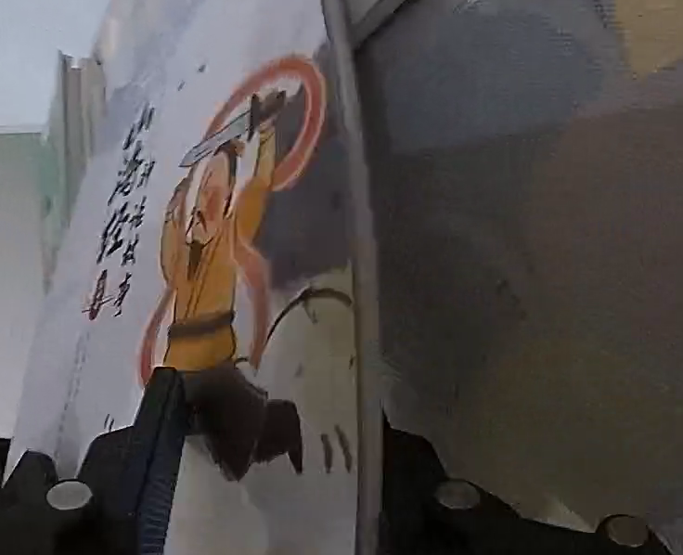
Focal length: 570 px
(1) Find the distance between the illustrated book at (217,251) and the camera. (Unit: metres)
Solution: 0.136
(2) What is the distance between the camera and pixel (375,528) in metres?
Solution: 0.085
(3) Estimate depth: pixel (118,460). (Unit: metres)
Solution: 0.087
